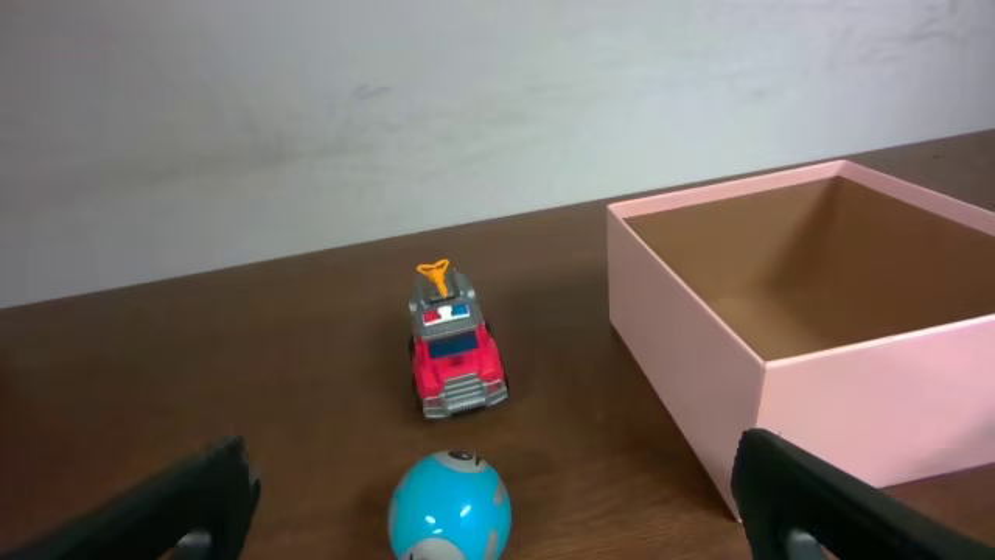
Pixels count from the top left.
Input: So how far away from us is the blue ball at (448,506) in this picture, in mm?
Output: 226 mm
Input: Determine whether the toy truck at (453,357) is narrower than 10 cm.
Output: yep
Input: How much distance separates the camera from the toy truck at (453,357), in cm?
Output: 33.6 cm
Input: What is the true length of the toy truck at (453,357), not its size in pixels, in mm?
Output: 109 mm
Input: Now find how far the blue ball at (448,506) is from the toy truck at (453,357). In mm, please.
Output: 121 mm
